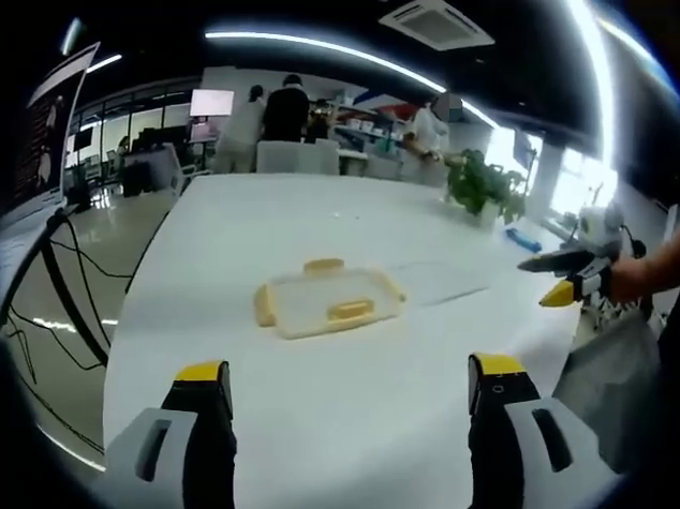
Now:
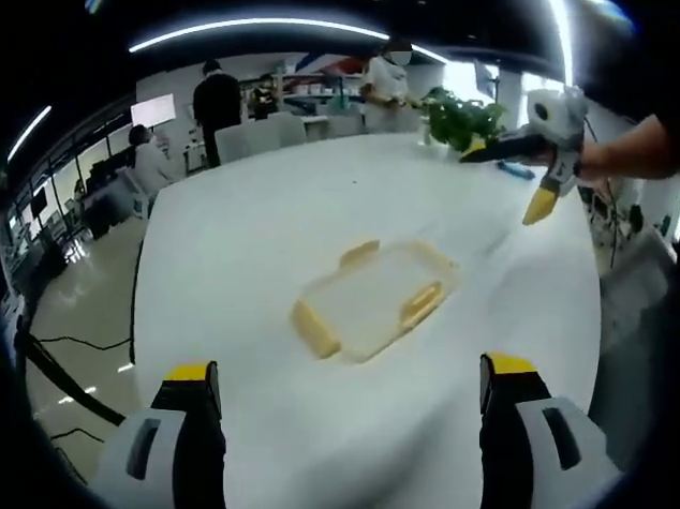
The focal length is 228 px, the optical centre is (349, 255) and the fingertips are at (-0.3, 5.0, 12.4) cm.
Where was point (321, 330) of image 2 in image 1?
[268, 306]
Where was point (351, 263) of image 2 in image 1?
[315, 271]
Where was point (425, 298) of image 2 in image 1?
[354, 308]
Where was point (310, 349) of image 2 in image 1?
[255, 318]
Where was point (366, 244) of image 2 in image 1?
[330, 260]
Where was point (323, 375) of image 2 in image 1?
[255, 338]
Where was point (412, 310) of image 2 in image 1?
[339, 313]
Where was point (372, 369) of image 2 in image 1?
[292, 346]
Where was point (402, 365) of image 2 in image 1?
[316, 352]
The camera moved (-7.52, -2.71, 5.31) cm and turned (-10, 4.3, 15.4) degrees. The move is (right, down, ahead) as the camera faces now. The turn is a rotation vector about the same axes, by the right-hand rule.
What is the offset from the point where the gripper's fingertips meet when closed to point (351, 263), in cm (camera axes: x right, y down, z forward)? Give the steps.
Match in image 1: (315, 271)
Lens distortion: small
With the camera's turn undone = (315, 271) rotated by (10, -4.3, -15.4) degrees = (298, 242)
Disparity in x = 298 - 351 = -53 px
Pixels from centre = 298 - 349 = -51 px
Depth = (focal length * move right - pixels from centre * move ahead) / disparity = (228 * (-7.52) - (-51) * 5.31) / (-53) = (-1714.56 - (-270.81)) / (-53) = -1443.75 / (-53) = 27.2 cm
Right of the camera = (x - centre x) * depth / focal length = (351 - 349) * 27.2 / 228 = 0.2 cm
Down from the camera = (y - centre y) * depth / focal length = (263 - 255) * 27.2 / 228 = 1.0 cm
From the fingertips = (right, down, depth) - fingertips = (0.2, 1.0, 27.2) - (-0.3, 5.0, 12.4) = (0.5, -4.0, 14.8) cm
Between the fingers? no
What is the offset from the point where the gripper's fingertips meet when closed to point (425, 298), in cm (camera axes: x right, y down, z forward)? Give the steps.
Match in image 1: (354, 308)
Lens distortion: small
With the camera's turn undone = (354, 308) rotated by (10, -4.3, -15.4) degrees = (345, 267)
Disparity in x = 345 - 425 = -80 px
Pixels from centre = 345 - 349 = -4 px
Depth = (focal length * move right - pixels from centre * move ahead) / disparity = (228 * (-7.52) - (-4) * 5.31) / (-80) = (-1714.56 - (-21.24)) / (-80) = -1693.32 / (-80) = 21.2 cm
Right of the camera ~ 7.4 cm
Down from the camera ~ 4.2 cm
From the fingertips = (right, down, depth) - fingertips = (7.4, 4.2, 21.2) - (-0.3, 5.0, 12.4) = (7.7, -0.8, 8.8) cm
Between the fingers? no
